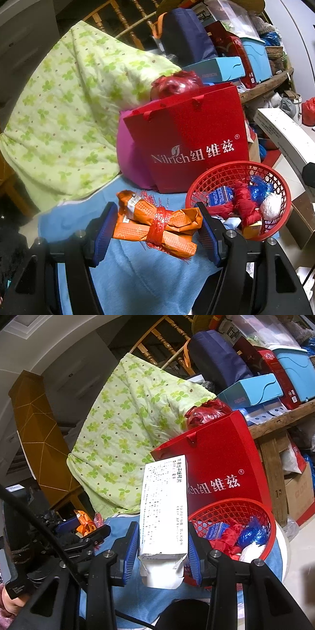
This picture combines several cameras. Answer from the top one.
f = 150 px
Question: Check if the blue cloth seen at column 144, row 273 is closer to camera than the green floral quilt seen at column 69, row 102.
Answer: Yes.

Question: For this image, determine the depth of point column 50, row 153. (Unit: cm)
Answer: About 91.7 centimeters.

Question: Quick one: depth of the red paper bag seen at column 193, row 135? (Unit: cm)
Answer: About 36.5 centimeters.

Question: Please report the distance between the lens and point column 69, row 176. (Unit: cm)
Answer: About 92.5 centimeters.

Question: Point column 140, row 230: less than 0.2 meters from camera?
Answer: Yes.

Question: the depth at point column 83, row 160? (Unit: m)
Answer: About 1.008 meters.

